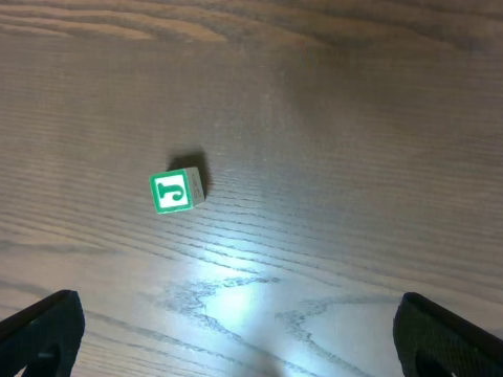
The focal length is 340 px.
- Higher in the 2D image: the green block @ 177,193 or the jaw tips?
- The green block @ 177,193
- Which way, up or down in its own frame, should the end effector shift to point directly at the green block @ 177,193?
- Down
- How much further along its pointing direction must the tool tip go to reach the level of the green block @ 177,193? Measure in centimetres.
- 15.0 centimetres
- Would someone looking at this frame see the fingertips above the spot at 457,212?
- No
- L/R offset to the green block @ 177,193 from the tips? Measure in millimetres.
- Left: 41 millimetres
